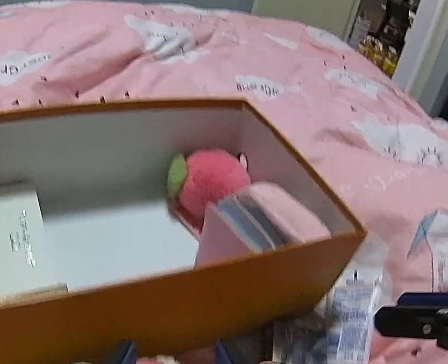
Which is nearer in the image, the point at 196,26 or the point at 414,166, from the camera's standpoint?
the point at 414,166

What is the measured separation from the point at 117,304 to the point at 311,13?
2.576 meters

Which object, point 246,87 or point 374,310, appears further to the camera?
point 246,87

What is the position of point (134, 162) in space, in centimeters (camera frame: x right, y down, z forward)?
(-9.9, -2.2, 43.8)

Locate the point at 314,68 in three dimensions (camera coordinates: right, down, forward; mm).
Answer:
(256, -323, 1084)

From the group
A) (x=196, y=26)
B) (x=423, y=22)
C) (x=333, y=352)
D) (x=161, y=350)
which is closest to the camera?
(x=161, y=350)

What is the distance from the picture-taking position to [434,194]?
1.332 ft

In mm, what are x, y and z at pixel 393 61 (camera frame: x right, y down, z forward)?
(1795, -1322, 3849)

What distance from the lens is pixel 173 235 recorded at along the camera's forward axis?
0.424 meters

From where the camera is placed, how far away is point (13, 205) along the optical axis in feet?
1.168

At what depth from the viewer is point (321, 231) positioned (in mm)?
345

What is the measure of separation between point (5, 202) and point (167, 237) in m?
0.174

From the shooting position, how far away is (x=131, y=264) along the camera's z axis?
0.378 meters

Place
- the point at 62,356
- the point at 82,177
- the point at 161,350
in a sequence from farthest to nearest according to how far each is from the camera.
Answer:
the point at 82,177
the point at 161,350
the point at 62,356

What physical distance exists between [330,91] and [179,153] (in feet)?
1.984

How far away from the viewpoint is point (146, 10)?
97.1 cm

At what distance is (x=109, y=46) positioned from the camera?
72.1 centimetres

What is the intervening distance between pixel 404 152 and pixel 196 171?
38.1cm

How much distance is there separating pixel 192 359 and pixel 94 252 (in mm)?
144

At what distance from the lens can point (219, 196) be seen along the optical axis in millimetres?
419

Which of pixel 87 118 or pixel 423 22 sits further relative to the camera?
pixel 423 22

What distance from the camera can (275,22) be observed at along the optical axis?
60.11 inches

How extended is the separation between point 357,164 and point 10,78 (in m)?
0.556
